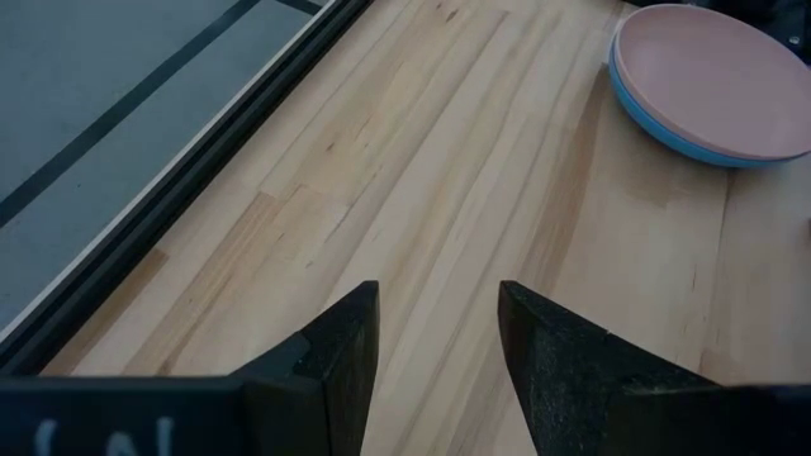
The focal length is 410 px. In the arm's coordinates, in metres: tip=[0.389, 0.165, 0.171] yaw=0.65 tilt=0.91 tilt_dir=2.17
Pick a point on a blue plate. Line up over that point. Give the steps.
Blue plate: pixel (659, 131)
Where the gripper would land: (411, 408)
Offset right in the picture ≈ 0.208 m
Offset up in the picture ≈ 0.211 m
Picture right, in the arm's axes = (cos(yaw), sin(yaw)) = (cos(0.65), sin(0.65)) = (0.796, 0.605)
Picture up, in the arm's axes = (-sin(yaw), cos(yaw)) = (-0.605, 0.796)
Move = offset right × picture right + offset up × picture up = 0.208 × (0.796, 0.605) + 0.211 × (-0.605, 0.796) = (0.038, 0.294) m
Target = tip + move = (0.389, 0.165) + (0.038, 0.294) = (0.427, 0.459) m
Distance to move = √(0.038² + 0.294²) = 0.296 m
Lined up before moving (within 0.02 m)? 0.296 ≥ 0.02, so no
